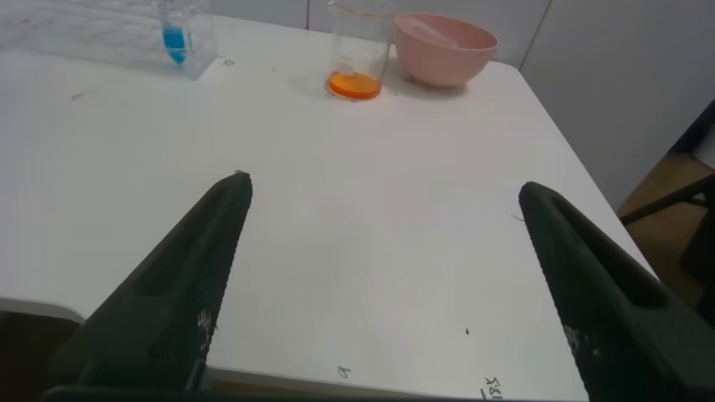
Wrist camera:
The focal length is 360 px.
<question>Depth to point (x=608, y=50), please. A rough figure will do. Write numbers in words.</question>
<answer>Six hundred fifty-two millimetres</answer>
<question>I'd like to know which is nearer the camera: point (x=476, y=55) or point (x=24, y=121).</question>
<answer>Point (x=24, y=121)</answer>
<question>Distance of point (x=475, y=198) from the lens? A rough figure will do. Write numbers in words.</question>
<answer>Three hundred fifty-seven millimetres</answer>
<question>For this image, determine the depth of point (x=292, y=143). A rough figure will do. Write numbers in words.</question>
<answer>Three hundred eighty-two millimetres</answer>
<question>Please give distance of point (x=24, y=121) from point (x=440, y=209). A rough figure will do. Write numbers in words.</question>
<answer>Four hundred nine millimetres</answer>
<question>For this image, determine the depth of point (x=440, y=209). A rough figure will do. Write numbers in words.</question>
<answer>Three hundred thirty-seven millimetres</answer>
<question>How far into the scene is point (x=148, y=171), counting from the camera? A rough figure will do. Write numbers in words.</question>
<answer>Three hundred twenty millimetres</answer>
